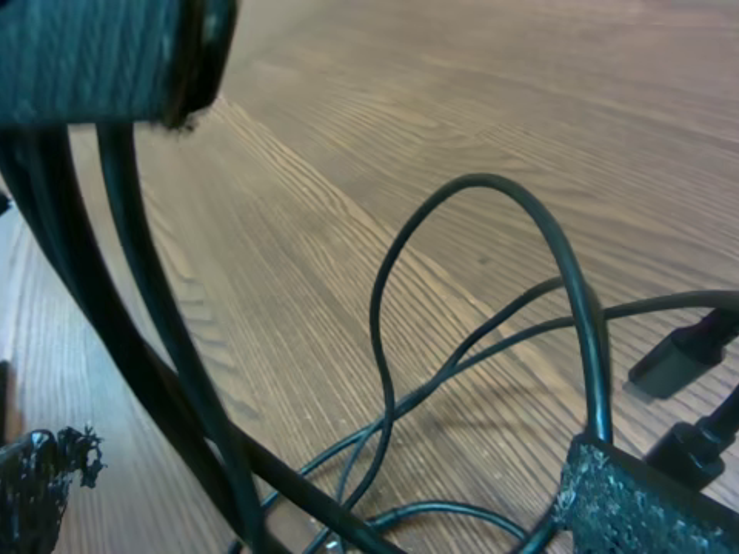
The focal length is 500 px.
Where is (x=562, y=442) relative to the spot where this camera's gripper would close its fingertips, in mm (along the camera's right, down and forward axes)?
(107, 50, 169)

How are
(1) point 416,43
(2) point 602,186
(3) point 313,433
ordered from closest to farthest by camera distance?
(3) point 313,433 < (2) point 602,186 < (1) point 416,43

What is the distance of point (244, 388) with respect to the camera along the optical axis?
351 millimetres

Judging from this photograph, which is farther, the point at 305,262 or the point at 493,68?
the point at 493,68

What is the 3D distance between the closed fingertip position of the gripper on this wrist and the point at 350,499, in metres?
0.198

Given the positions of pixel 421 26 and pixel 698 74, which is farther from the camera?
pixel 421 26

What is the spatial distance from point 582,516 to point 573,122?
1.348 ft

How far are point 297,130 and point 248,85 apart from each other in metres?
0.224

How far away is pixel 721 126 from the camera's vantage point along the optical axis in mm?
382

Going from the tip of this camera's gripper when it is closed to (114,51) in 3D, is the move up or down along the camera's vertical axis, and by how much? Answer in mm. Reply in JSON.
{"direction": "up", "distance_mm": 56}

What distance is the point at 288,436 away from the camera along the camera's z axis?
313 mm

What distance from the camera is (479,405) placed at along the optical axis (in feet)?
0.953

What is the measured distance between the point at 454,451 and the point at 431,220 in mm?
193

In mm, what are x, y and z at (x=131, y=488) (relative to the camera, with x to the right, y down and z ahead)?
(-160, 142, 321)

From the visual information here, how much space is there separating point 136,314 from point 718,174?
47.1 cm

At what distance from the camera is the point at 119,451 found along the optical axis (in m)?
0.345

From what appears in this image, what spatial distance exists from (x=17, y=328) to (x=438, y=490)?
0.478m

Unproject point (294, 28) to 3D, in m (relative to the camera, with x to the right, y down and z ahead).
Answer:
(-0.133, -0.440, 0.869)

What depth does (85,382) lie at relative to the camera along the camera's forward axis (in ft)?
1.339

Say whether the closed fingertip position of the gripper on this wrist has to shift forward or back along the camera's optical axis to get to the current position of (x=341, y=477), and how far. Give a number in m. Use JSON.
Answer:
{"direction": "forward", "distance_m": 0.190}

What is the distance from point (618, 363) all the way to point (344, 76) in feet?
1.712

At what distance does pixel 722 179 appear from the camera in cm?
34.8

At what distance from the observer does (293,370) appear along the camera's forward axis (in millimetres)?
349

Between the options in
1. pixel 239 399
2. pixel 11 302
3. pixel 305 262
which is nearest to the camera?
pixel 239 399

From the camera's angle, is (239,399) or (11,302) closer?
(239,399)

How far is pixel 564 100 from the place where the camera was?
465mm

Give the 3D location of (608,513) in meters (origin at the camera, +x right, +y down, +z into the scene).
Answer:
(0.039, 0.039, 0.085)
